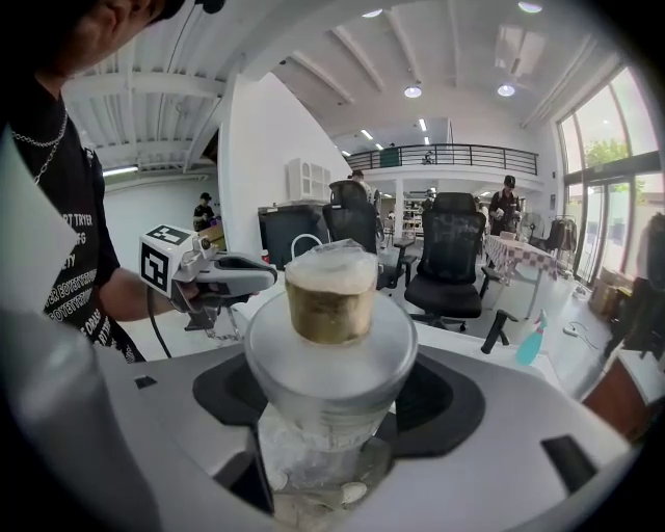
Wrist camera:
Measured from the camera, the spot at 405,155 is 502.2 cm away.
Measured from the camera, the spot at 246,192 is 120.7 cm away.
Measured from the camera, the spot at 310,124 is 259.8 cm away.
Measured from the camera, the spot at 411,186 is 557.0 cm away.
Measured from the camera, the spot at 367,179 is 593.8 cm away.
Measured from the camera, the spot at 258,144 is 116.8 cm away.
